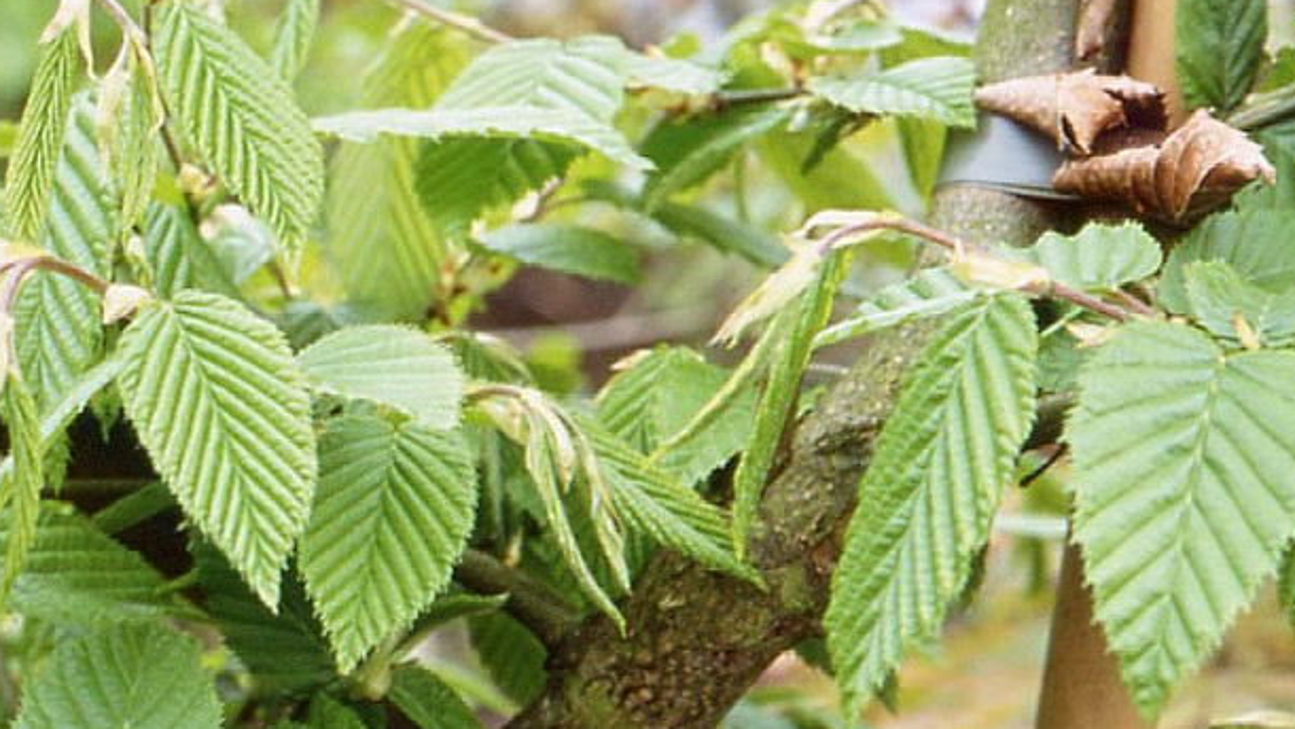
greater camera distance (the curled dead leaf at column 1171, row 170, the spot at column 1154, row 645): curled dead leaf at column 1171, row 170
greater camera distance (the spot at column 708, row 424, the spot at column 1249, row 327): spot at column 708, row 424
depth at the spot at column 257, row 153 (centimeters): 49
spatial distance the spot at column 1154, row 645 to the curled dead leaf at column 1171, row 170 (centimeters): 15
